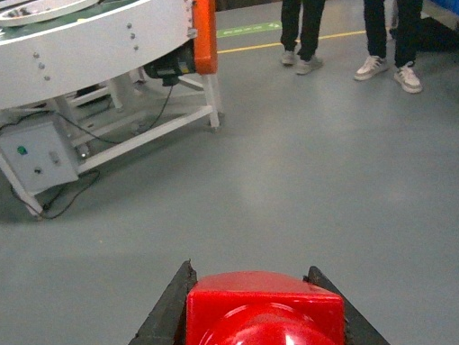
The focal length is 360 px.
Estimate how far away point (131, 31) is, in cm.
149.6
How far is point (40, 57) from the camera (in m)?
1.382
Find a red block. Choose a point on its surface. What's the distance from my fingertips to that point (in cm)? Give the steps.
Where the fingertips would meet: at (246, 277), depth ≈ 10.1 cm
Red block: at (265, 331), depth ≈ 6.0 cm
Ahead = object depth - fingertip depth = 6.0 - 10.1 = -4.1 cm
Right of the fingertips ≈ 0.0 cm
Down from the fingertips ≈ 0.0 cm
Distance = sqrt(ahead^2 + right^2 + down^2) = sqrt((-4.1)^2 + 0.0^2 + 0.0^2) = 4.1 cm
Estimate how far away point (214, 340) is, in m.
0.069
